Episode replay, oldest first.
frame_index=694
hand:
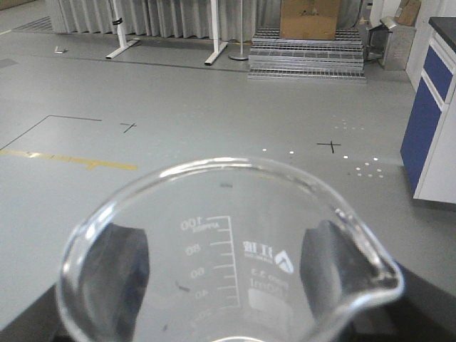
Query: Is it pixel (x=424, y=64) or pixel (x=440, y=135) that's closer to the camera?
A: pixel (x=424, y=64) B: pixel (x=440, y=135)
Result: B
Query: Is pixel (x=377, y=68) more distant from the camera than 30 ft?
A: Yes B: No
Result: B
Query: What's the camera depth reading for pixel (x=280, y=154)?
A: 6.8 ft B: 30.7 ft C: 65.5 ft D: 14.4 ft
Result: A
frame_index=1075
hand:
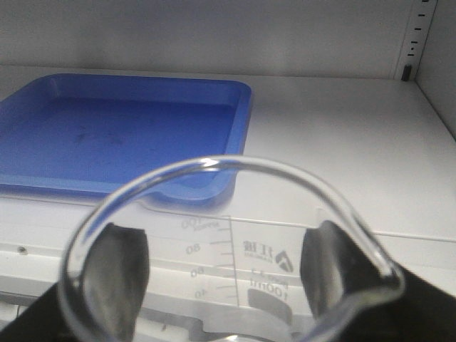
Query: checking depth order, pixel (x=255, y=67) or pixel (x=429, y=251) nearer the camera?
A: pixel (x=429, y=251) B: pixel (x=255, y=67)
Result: A
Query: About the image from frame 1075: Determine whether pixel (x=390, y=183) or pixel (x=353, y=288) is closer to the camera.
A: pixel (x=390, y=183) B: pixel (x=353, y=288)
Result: B
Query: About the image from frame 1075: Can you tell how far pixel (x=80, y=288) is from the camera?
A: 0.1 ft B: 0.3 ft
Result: B
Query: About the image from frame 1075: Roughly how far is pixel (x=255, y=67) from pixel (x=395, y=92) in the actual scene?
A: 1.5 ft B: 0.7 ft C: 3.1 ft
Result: B
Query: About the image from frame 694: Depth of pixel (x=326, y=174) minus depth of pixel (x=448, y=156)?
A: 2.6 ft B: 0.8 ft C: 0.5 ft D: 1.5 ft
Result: D
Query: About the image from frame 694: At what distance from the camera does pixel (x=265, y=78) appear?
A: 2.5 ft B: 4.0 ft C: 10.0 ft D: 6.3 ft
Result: C
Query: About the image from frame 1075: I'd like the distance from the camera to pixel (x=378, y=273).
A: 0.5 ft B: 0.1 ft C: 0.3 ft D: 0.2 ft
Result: C
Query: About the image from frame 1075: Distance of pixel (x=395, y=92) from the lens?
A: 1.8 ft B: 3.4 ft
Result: A
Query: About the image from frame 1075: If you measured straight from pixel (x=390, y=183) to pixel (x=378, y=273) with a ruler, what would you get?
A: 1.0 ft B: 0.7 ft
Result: A
